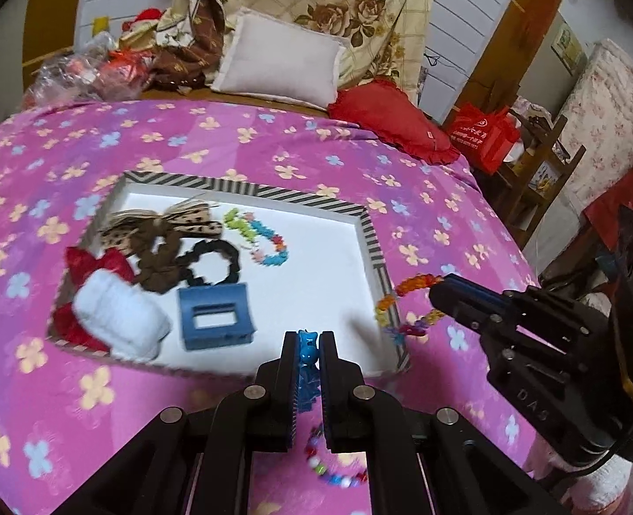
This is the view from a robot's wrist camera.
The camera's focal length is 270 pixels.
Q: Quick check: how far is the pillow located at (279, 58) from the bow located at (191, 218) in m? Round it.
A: 0.73
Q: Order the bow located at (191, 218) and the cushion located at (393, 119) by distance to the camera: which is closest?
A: bow
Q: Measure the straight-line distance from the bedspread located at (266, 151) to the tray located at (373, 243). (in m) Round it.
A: 0.25
